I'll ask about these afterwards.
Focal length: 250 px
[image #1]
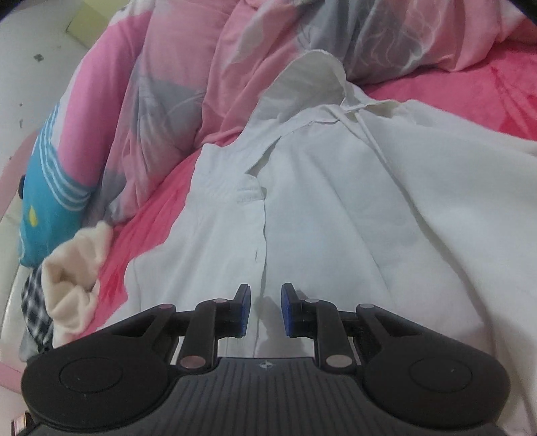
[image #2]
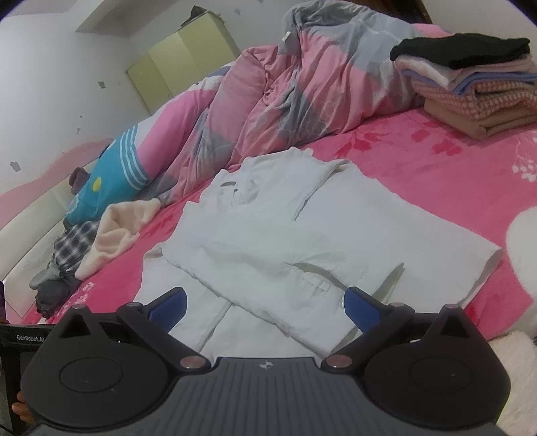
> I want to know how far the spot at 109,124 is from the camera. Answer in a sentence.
The camera is 1.638 metres from the spot at 109,124.
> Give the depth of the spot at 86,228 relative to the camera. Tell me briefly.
Somewhere near 0.764 metres.
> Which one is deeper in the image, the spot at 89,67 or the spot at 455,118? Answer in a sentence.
The spot at 89,67 sits farther back.
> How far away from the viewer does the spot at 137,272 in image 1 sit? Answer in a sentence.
The depth is 0.274 metres.
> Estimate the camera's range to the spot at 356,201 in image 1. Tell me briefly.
Approximately 0.147 metres.
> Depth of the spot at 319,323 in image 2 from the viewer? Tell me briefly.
0.181 metres or so.
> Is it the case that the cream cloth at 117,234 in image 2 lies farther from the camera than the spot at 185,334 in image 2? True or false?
true
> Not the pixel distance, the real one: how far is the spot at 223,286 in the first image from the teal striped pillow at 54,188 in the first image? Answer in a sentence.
I get 0.479 metres.
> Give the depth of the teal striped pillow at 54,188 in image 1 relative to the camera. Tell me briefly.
Estimated at 0.388 metres.
